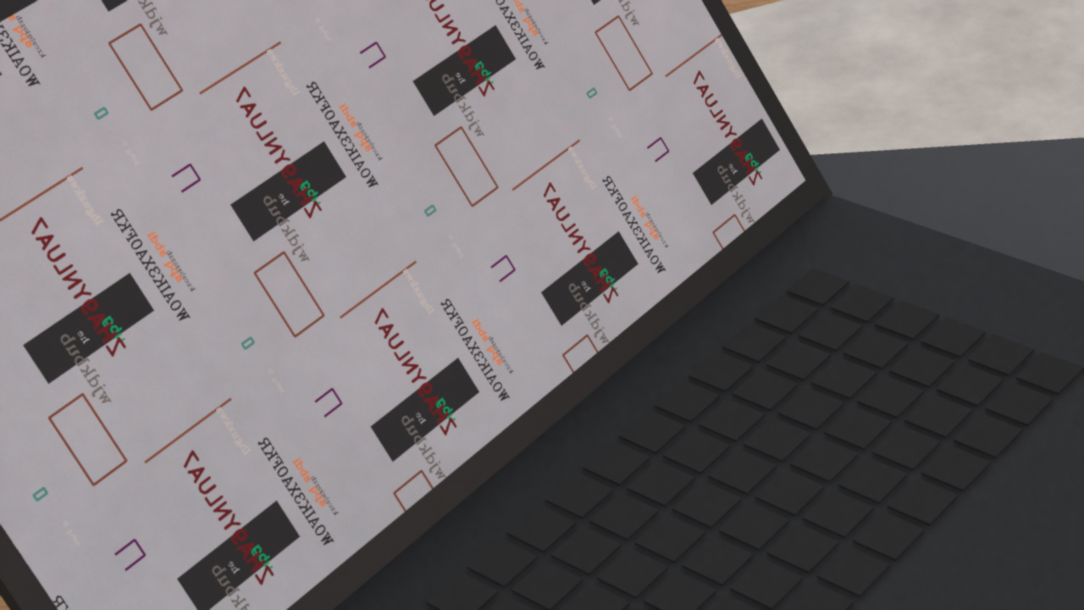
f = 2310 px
Input: How much extra distance from the camera does the surface at (803, 63) have compared with the surface at (196, 442), in metres?
Output: 0.941m
Input: Tell me how far into the scene the surface at (671, 108) sits, measured from the camera. (Unit: metres)
Output: 0.839m
Input: How far is the surface at (671, 108) away from the surface at (946, 42), in metres?
Output: 0.853m
Input: How far does the camera sit from the surface at (951, 9), in metres?
Output: 1.685m
Input: I'd like the distance from the camera to the surface at (946, 42). (Unit: metres)
Output: 1.648m
Input: Between the surface at (640, 480) and the surface at (196, 442), what's the distance, in metres?
Output: 0.147m
